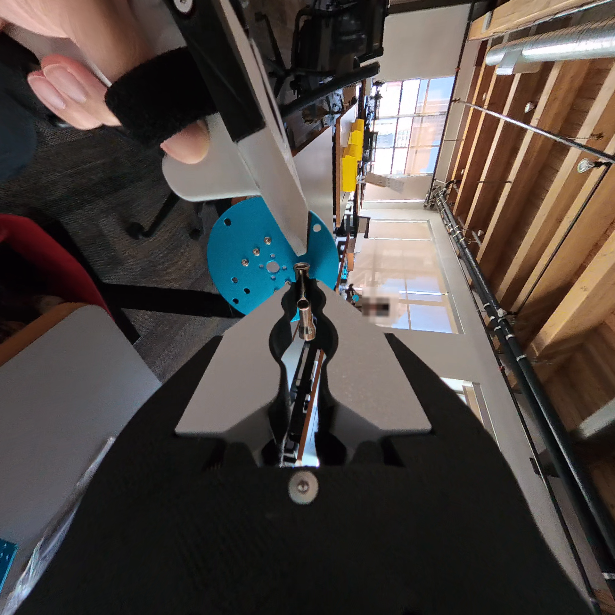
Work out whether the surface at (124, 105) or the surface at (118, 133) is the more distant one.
The farther one is the surface at (118, 133).
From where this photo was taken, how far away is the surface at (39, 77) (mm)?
Close to 106 millimetres.
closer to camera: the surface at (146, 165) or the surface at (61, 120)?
Should be the surface at (61, 120).
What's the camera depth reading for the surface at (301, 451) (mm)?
It's roughly 1452 millimetres from the lens.
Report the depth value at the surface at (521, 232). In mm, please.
Depth: 4310 millimetres.
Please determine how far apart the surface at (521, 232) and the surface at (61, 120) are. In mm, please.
It comes to 5699 millimetres.
